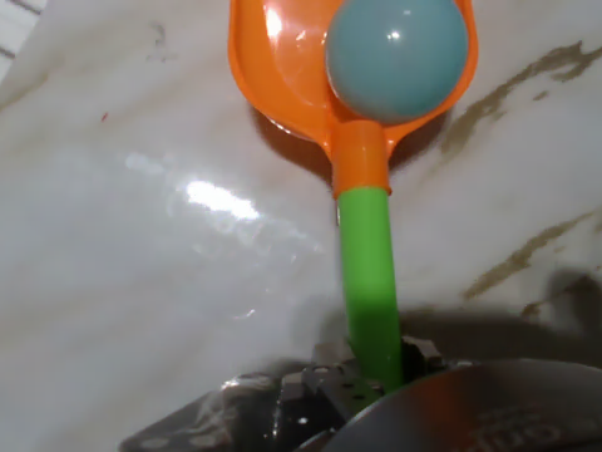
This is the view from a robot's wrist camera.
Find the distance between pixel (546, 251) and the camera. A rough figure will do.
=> 11 inches.
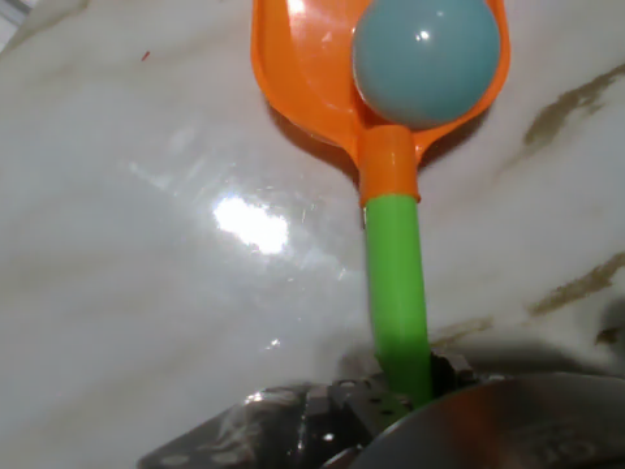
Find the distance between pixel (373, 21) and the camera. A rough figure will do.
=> 8 inches.
